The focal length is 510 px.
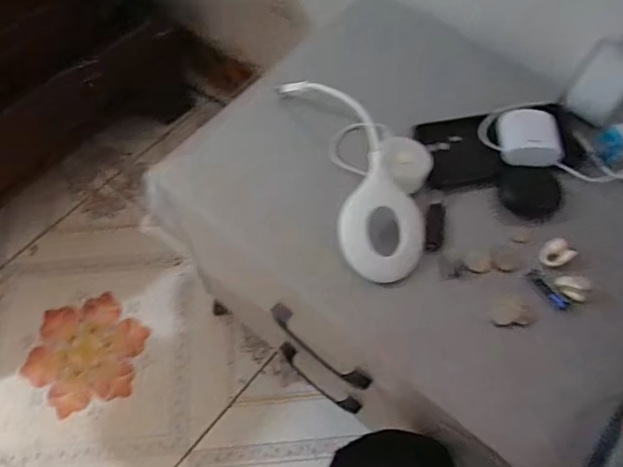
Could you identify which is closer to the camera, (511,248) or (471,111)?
(511,248)

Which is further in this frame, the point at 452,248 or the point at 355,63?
the point at 355,63

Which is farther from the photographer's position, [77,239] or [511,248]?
[77,239]

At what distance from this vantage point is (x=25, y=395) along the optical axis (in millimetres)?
846

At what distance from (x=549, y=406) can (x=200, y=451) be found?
1.830 ft

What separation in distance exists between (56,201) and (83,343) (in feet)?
0.991

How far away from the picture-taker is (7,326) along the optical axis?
903mm

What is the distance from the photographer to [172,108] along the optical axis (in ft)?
3.733

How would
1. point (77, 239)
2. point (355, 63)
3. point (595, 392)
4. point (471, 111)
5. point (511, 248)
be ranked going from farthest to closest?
point (77, 239)
point (355, 63)
point (471, 111)
point (511, 248)
point (595, 392)

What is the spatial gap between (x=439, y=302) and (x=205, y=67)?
2.626 feet

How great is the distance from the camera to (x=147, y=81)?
1078 mm

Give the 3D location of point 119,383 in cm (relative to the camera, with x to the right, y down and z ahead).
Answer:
(-32.3, 25.2, 85.7)

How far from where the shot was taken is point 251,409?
0.834 meters

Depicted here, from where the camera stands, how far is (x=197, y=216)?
0.540 m

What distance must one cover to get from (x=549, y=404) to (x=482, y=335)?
8.0 cm

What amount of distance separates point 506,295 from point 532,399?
0.096 metres

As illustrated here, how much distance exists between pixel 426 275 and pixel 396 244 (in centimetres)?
7.5

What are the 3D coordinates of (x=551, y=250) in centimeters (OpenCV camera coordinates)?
(22.3, 1.6, 47.7)

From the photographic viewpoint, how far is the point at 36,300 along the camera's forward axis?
0.932 m

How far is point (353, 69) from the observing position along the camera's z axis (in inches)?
24.51

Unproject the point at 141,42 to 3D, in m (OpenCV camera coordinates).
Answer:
(-0.341, -0.383, 1.023)

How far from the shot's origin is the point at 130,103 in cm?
108.2

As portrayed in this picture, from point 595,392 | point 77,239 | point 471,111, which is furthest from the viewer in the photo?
point 77,239
